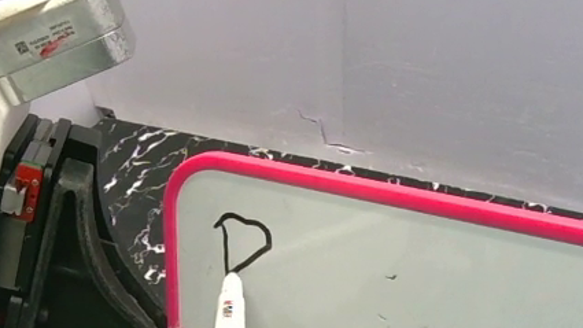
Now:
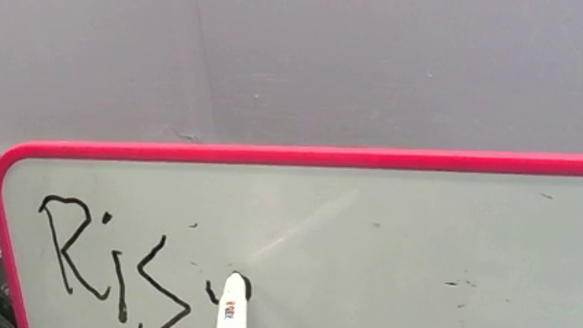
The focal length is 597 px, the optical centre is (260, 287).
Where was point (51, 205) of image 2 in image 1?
[229, 222]
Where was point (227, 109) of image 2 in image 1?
[359, 95]
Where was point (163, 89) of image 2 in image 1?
[294, 68]
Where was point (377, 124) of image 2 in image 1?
[526, 129]
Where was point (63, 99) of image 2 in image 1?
[188, 67]
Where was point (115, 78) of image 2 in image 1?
[245, 52]
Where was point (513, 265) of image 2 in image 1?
out of view
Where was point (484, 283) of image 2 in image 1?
out of view
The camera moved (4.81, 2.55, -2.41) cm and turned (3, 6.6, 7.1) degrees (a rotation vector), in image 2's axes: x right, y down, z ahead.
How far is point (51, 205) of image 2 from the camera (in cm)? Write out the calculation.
In image 1: (229, 222)
Lens distortion: small
Without the rotation = (229, 222) rotated by (-3, -6.6, -7.1) degrees = (154, 261)
Disparity in x = 154 − 51 = 103 px
Pixels from centre = 154 − 260 = -106 px
Depth = (focal length × move right − pixels from centre × move ahead) ÷ disparity = (597 × 4.81 − (-106) × (-2.41)) ÷ 103 = (2871.57 − 255.46) ÷ 103 = 2616.11 ÷ 103 = 25.4 cm
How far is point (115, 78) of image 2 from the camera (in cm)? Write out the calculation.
In image 1: (245, 52)
Lens distortion: small
Without the rotation = (245, 52) rotated by (-3, -6.6, -7.1) degrees = (150, 93)
Disparity in x = 150 − 115 = 35 px
Pixels from centre = 150 − 260 = -110 px
Depth = (focal length × move right − pixels from centre × move ahead) ÷ disparity = (597 × 4.81 − (-110) × (-2.41)) ÷ 35 = (2871.57 − 265.1) ÷ 35 = 2606.47 ÷ 35 = 74.5 cm
